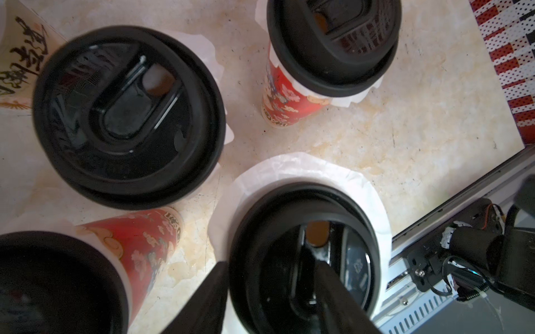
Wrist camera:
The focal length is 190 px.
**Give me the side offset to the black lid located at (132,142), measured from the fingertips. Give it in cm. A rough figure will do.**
Lining my fingers up with the black lid located at (132,142) takes a sideways move of 6 centimeters to the left.

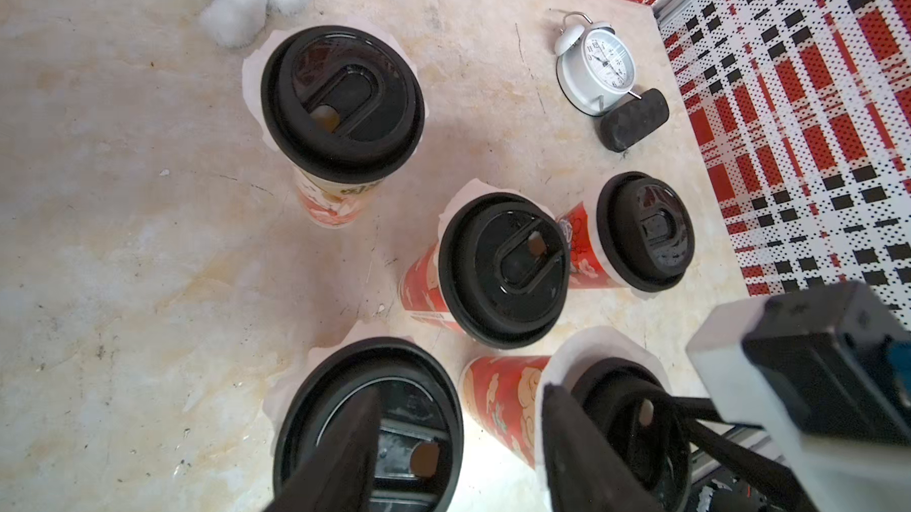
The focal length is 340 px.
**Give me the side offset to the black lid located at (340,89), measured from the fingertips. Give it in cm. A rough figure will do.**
Lining my fingers up with the black lid located at (340,89) takes a sideways move of 6 centimeters to the left.

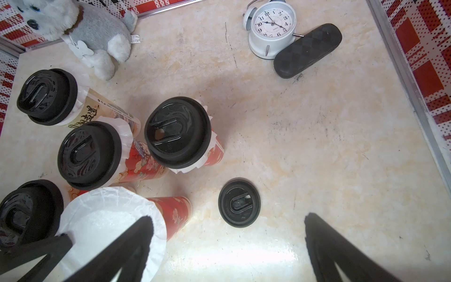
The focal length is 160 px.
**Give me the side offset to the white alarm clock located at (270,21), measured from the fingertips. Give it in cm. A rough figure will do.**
Lining my fingers up with the white alarm clock located at (270,21) takes a sideways move of 10 centimeters to the right.

